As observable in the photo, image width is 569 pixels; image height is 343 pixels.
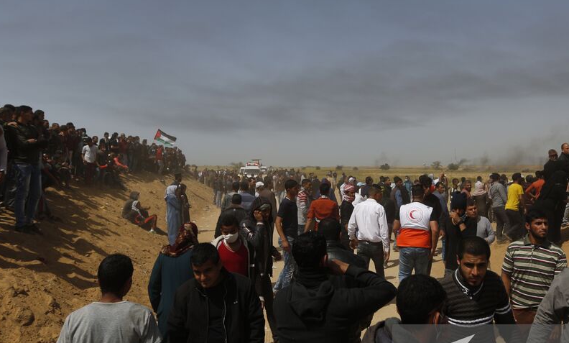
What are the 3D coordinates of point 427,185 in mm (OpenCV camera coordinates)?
(2836, 292, 8331)

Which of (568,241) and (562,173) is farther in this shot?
(568,241)

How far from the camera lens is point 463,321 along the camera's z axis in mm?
3127

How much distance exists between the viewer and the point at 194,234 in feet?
16.4

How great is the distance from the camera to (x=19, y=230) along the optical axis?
886cm

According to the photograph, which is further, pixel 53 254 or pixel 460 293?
pixel 53 254

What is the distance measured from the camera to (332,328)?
9.26 feet

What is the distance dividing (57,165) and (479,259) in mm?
14461

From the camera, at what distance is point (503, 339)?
340 cm

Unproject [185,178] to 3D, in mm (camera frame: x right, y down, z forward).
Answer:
(-7546, 604, 37047)

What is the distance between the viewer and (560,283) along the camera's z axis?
9.94ft

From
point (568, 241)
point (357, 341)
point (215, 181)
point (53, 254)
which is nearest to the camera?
point (357, 341)

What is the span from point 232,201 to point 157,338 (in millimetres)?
3986

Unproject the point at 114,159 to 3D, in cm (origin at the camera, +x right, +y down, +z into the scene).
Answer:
(-681, -49, 1966)

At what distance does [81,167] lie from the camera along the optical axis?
1774cm

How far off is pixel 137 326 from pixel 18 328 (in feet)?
13.0

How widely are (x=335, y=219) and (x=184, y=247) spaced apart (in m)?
1.69

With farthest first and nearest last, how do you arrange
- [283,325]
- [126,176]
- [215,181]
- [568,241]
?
1. [215,181]
2. [126,176]
3. [568,241]
4. [283,325]

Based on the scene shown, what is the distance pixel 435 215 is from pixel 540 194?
2.11 m

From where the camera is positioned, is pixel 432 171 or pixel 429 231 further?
pixel 432 171

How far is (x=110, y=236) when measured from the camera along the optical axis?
11889 mm

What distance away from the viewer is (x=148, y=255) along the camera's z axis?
39.5 ft

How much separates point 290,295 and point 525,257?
8.45ft
